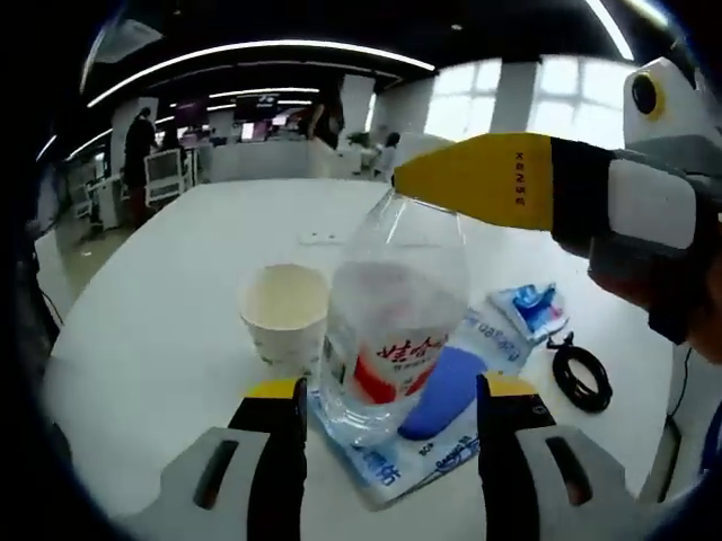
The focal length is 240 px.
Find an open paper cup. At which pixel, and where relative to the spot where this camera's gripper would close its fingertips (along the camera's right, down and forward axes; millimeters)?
[285, 310], offset (-64, -27, 29)

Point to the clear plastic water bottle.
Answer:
(389, 327)

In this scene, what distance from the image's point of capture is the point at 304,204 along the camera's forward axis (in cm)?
57.8

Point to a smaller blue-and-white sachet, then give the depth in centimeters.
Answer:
(530, 310), 29.2 centimeters

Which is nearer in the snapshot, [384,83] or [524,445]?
[524,445]

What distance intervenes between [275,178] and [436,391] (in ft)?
3.34

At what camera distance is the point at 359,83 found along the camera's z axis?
414.7 cm

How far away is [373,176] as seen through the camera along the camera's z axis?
289.3 centimetres

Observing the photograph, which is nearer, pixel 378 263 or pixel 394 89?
pixel 378 263

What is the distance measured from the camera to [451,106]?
314.8cm

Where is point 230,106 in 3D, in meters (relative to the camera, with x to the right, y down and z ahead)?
(-2.982, -3.308, 3.035)

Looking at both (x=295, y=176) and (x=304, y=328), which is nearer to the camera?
(x=304, y=328)

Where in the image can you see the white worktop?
[169, 327]

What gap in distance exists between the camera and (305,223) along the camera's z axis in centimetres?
47.0

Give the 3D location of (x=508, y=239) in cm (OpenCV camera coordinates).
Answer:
(35.5, -10.7, 61.8)

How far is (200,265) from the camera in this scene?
0.951ft

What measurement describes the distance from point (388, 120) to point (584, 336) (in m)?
6.21

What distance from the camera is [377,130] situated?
5.34 meters

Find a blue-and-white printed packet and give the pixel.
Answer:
(468, 434)

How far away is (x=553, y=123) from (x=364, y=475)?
9.858ft

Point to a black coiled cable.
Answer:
(581, 378)

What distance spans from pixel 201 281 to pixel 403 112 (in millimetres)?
5631

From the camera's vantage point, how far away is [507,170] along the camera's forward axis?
0.181ft
